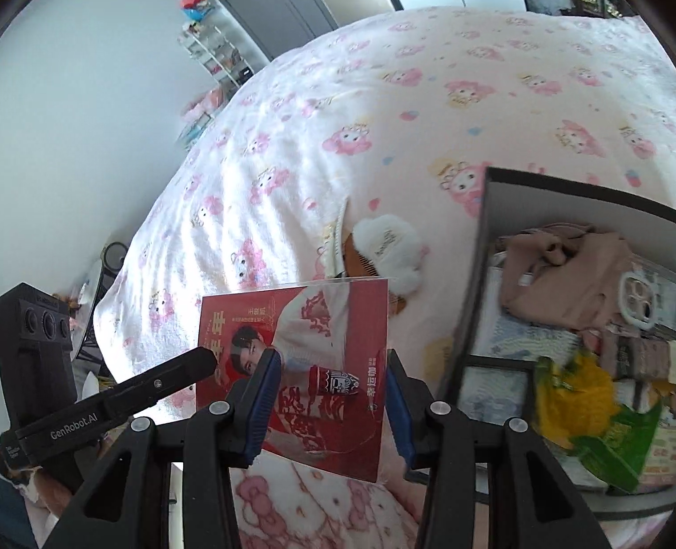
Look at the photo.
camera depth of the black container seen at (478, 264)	17.9cm.
